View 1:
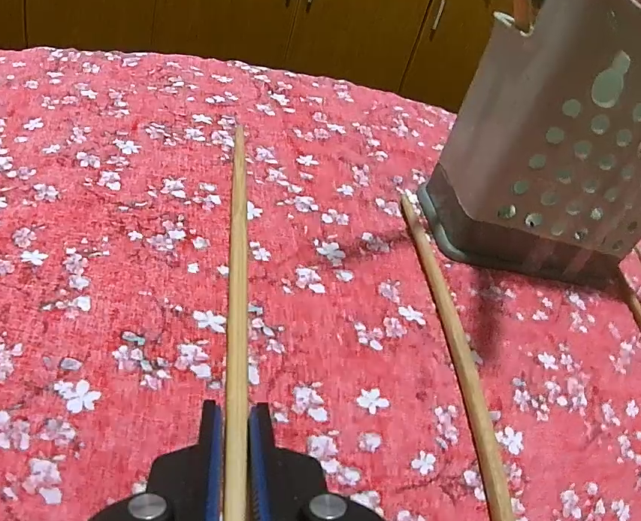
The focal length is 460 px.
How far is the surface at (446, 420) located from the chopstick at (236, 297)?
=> 8.4 cm
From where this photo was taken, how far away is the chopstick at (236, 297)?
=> 15.3 cm
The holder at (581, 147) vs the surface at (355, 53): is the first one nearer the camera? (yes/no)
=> yes
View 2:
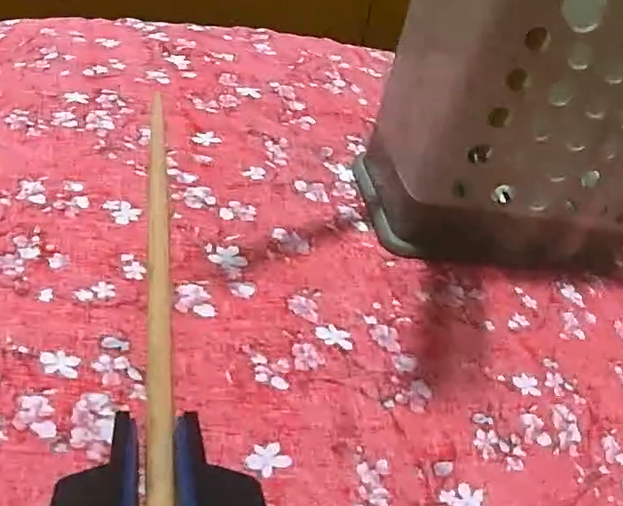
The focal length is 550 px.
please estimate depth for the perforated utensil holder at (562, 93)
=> 15.8 cm
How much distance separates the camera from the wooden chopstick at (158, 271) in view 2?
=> 13.9 cm
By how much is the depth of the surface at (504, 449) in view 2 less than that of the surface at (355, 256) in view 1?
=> 4.4 cm
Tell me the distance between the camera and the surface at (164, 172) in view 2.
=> 17.8 cm
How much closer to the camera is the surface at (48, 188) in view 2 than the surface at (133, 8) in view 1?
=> 89.4 cm
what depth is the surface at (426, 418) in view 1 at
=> 14.9 cm
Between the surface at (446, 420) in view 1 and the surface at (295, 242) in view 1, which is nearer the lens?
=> the surface at (446, 420) in view 1
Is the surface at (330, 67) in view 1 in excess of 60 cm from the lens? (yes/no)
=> yes
